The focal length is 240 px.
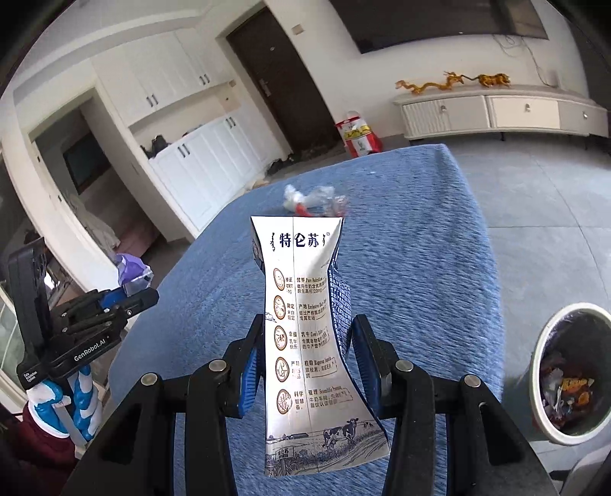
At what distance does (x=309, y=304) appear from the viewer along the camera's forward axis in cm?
10.2

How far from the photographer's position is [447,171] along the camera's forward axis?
0.265 m

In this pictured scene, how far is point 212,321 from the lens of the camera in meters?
0.278

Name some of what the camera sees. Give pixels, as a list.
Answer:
- dark liner [550, 344]

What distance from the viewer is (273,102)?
2401 millimetres

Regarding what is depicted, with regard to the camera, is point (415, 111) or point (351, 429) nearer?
point (351, 429)

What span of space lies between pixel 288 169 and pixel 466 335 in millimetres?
2549

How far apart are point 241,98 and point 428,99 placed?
2174 mm

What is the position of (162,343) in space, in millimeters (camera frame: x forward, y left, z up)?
(294, 226, -127)

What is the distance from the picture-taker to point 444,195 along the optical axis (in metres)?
0.237

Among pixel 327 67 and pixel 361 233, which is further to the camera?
pixel 327 67

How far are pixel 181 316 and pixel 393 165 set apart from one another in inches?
16.59

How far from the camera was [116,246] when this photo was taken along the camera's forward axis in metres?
2.500

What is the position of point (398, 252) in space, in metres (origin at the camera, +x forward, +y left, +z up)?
(0.217, -0.086, 0.008)

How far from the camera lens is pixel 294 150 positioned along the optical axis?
2.751 meters

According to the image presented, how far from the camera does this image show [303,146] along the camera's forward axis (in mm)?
2708

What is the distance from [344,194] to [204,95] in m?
2.801

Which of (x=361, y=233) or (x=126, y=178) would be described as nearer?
(x=361, y=233)
